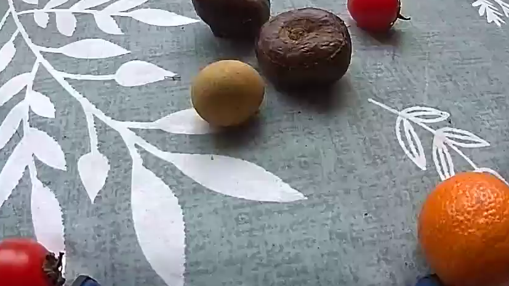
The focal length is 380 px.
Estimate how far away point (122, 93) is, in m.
0.16
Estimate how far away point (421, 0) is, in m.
0.20
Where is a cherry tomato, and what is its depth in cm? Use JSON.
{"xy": [17, 280], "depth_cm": 9.2}
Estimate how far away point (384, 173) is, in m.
0.14
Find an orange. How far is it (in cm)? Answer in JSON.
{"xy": [475, 225], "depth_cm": 8.8}
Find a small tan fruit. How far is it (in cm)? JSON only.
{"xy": [229, 88], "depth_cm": 13.5}
